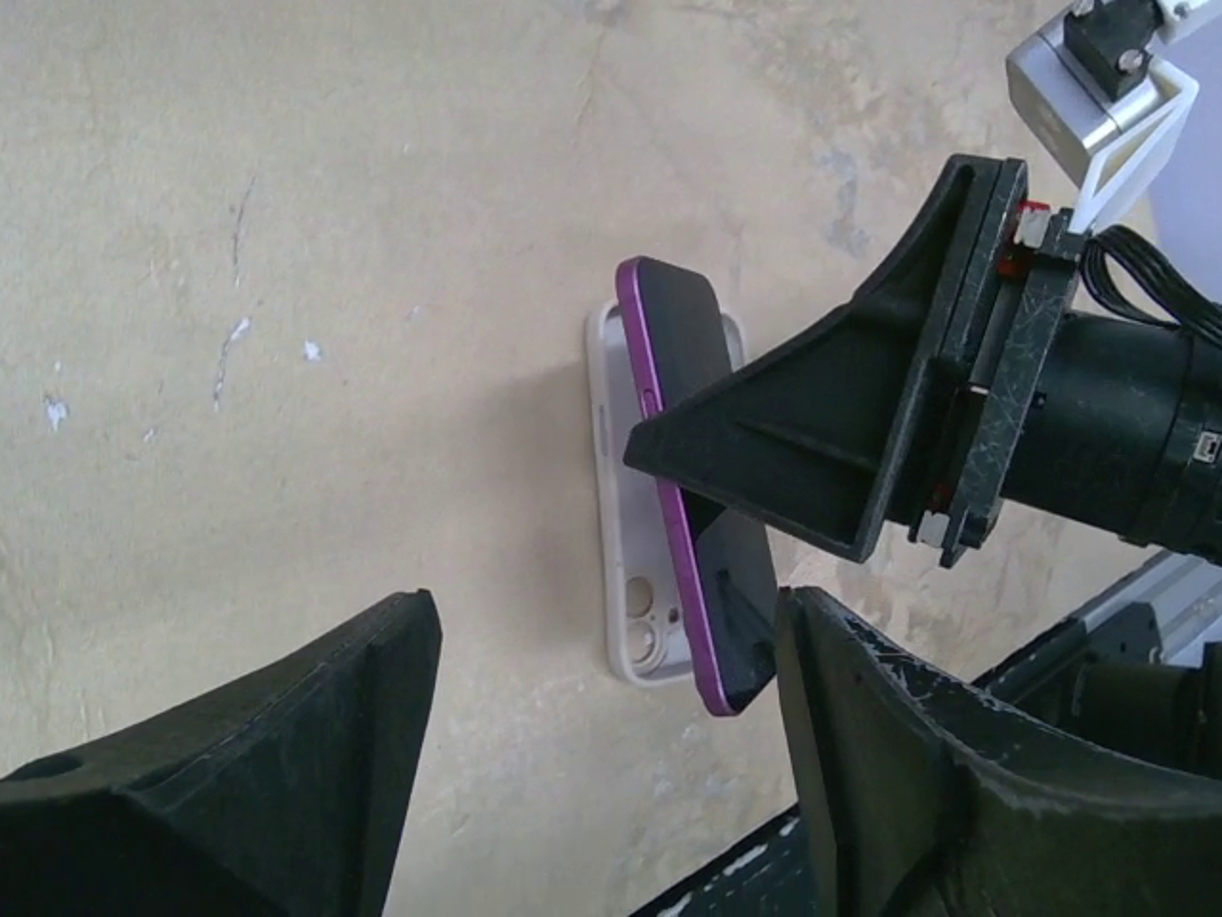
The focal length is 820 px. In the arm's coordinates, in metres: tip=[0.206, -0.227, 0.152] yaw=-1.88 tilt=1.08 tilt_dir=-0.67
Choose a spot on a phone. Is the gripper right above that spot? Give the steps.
Phone: pixel (665, 295)
Going straight down, the gripper lands at: (377, 593)
Error right in the image ~ 0.065 m
Error up in the image ~ 0.093 m
Image right, in the arm's axes = (cos(yaw), sin(yaw)) = (cos(-1.88), sin(-1.88)) = (-0.304, -0.953)
Image up, in the arm's axes = (-sin(yaw), cos(yaw)) = (0.953, -0.304)
Move = error right * image right + error up * image up = 0.065 * (-0.304, -0.953) + 0.093 * (0.953, -0.304) = (0.069, -0.090) m
New position = tip + move = (0.206, -0.227) + (0.069, -0.090) = (0.275, -0.317) m
Length of the move = sqrt(0.069**2 + (-0.090)**2) = 0.113 m
Lined up (within 0.02 m)? 0.113 >= 0.02, so no
